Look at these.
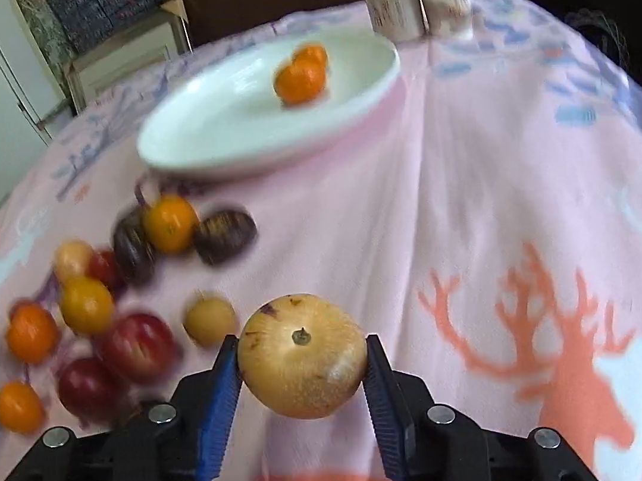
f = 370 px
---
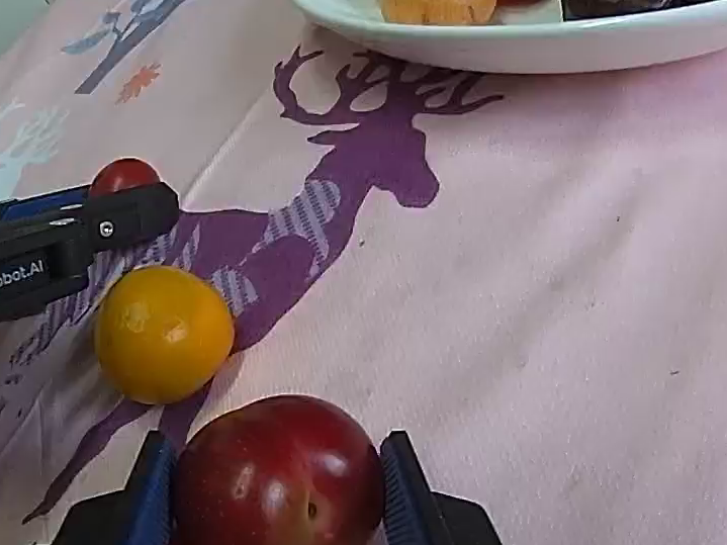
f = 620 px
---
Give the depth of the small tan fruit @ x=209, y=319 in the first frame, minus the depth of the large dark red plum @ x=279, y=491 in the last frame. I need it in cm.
6.8 centimetres
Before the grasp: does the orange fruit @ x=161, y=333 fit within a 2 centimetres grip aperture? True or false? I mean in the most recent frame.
false
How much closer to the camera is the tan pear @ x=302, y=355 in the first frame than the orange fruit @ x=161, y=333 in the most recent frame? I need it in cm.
5.1 centimetres
